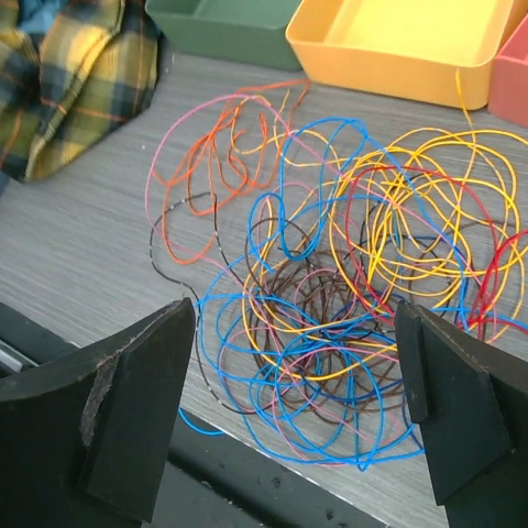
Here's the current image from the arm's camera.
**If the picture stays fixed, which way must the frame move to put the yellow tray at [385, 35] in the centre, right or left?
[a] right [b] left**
a

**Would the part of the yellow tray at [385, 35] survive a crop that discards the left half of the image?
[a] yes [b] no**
a

